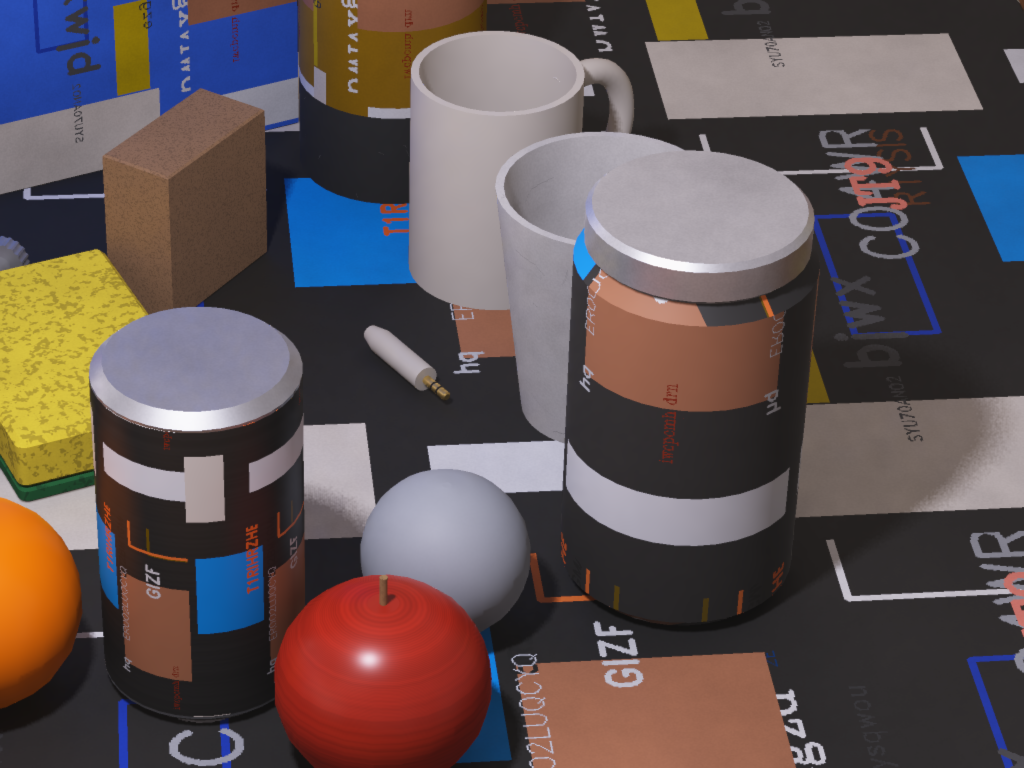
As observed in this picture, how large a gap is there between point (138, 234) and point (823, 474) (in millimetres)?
274

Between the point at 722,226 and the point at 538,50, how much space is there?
9.57 inches

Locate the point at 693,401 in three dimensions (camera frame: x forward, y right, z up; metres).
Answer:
(1.027, 0.058, -0.006)

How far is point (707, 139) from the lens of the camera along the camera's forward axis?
53.37 inches

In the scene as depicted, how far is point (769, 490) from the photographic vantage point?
1060mm

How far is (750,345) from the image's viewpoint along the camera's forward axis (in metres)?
1.02

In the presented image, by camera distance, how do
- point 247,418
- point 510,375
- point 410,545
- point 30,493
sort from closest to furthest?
point 247,418
point 410,545
point 30,493
point 510,375

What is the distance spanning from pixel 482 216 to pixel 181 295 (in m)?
0.12

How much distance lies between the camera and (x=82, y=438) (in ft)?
3.70

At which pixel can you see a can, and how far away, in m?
[198,507], 0.986 m

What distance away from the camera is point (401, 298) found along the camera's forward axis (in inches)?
49.13

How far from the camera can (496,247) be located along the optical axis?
1.23m

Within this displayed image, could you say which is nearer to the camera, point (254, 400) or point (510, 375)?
point (254, 400)

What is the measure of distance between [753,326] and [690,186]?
0.06 m

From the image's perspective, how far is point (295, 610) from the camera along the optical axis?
3.394 ft

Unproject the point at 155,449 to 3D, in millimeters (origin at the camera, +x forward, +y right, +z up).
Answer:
(975, -108, -20)

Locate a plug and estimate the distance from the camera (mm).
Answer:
[403, 360], 1198 mm

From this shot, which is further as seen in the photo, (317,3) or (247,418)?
(317,3)

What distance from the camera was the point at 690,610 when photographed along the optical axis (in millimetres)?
1075
